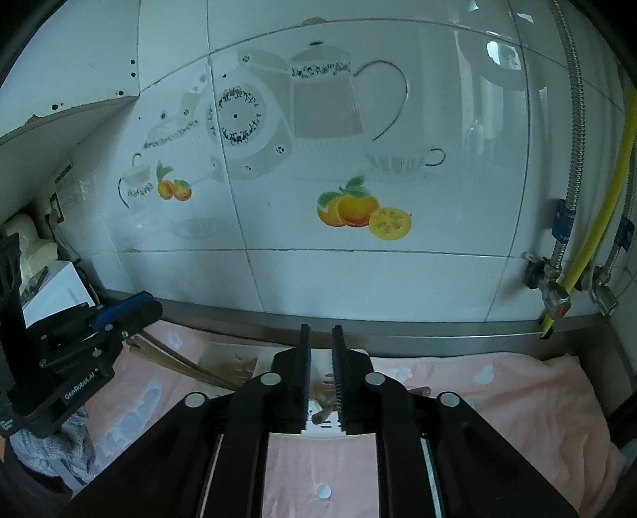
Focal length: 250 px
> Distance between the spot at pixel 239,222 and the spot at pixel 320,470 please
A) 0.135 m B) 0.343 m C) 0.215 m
B)
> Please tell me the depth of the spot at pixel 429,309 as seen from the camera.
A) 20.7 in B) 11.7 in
B)
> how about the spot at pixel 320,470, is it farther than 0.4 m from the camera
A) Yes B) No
B)
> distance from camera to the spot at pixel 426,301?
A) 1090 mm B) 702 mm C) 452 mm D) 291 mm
D)
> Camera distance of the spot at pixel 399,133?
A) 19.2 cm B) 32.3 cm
A)
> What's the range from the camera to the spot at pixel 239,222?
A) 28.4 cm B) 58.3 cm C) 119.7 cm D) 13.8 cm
A)
